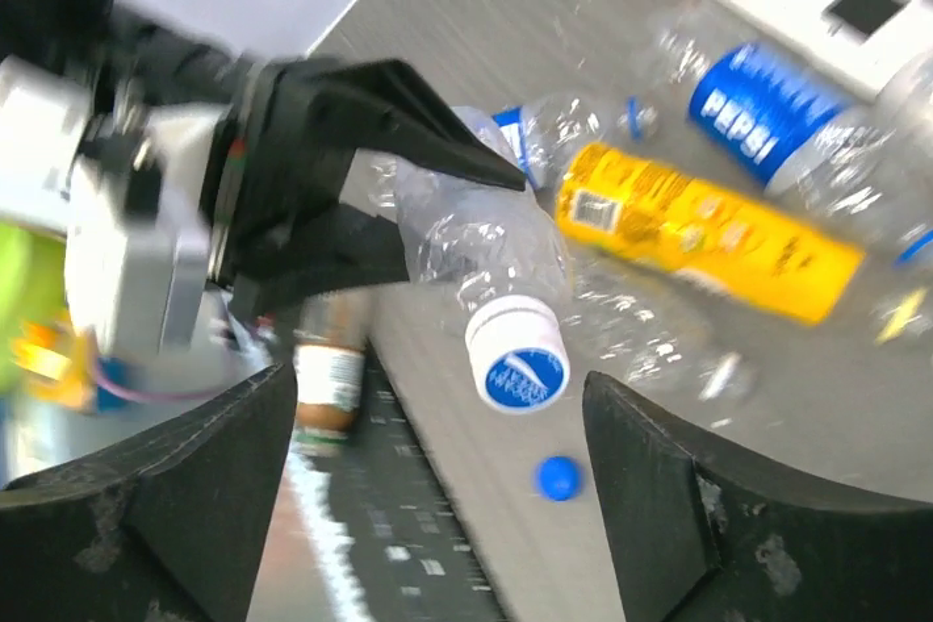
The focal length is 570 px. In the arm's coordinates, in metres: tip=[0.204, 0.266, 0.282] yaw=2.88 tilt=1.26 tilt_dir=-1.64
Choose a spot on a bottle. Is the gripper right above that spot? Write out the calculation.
Bottle: at (806, 138)
Spot straight below the gripper: (486, 399)
Gap right in the image ≈ 0.117 m
Gap up in the image ≈ 0.164 m
Image right, in the arm's axes = (cos(yaw), sin(yaw)) = (cos(2.88), sin(2.88)) = (-0.966, 0.259)
Image up, in the arm's axes = (-sin(yaw), cos(yaw)) = (-0.259, -0.966)
Move = gap right × image right + gap up × image up = 0.117 × (-0.966, 0.259) + 0.164 × (-0.259, -0.966) = (-0.155, -0.128) m
New position = tip + move = (0.204, 0.266) + (-0.155, -0.128) = (0.049, 0.138) m
Distance to move = √((-0.155)² + (-0.128)²) = 0.201 m
Lined up (within 0.02 m)? 0.201 ≥ 0.02, so no
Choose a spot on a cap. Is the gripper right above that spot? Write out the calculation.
Cap: at (515, 345)
Spot straight below the gripper: (486, 399)
Gap right in the image ≈ 0.013 m
Gap up in the image ≈ 0.014 m
Image right, in the arm's axes = (cos(yaw), sin(yaw)) = (cos(2.88), sin(2.88)) = (-0.966, 0.259)
Image up, in the arm's axes = (-sin(yaw), cos(yaw)) = (-0.259, -0.966)
Move = gap right × image right + gap up × image up = 0.013 × (-0.966, 0.259) + 0.014 × (-0.259, -0.966) = (-0.016, -0.010) m
New position = tip + move = (0.204, 0.266) + (-0.016, -0.010) = (0.188, 0.256) m
Distance to move = √((-0.016)² + (-0.010)²) = 0.019 m
Lined up (within 0.02 m)? 0.019 < 0.02, so yes
